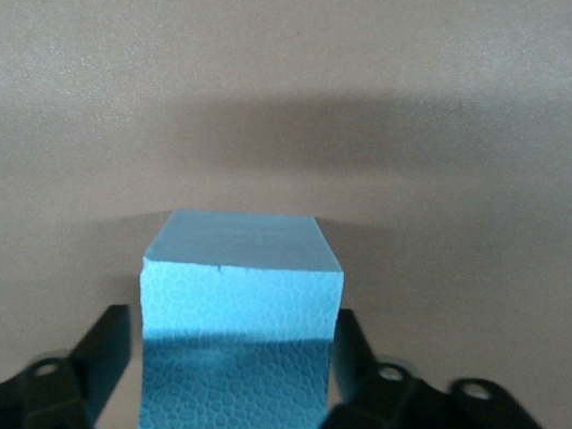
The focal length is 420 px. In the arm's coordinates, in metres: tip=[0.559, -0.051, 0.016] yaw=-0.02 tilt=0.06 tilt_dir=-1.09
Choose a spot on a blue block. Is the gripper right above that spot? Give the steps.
Blue block: at (240, 289)
Going straight down, the gripper lands at: (231, 339)
Error right in the image ≈ 0.005 m
Error up in the image ≈ 0.037 m
Image right, in the arm's axes = (cos(yaw), sin(yaw)) = (cos(-0.02), sin(-0.02)) = (1.000, -0.020)
Image up, in the arm's axes = (-sin(yaw), cos(yaw)) = (0.020, 1.000)
Move = error right * image right + error up * image up = 0.005 * (1.000, -0.020) + 0.037 * (0.020, 1.000) = (0.006, 0.037) m
Target = tip + move = (0.559, -0.051) + (0.006, 0.037) = (0.565, -0.014) m
Distance to move = sqrt(0.006^2 + 0.037^2) = 0.037 m
Lined up (within 0.02 m)? 0.037 >= 0.02, so no
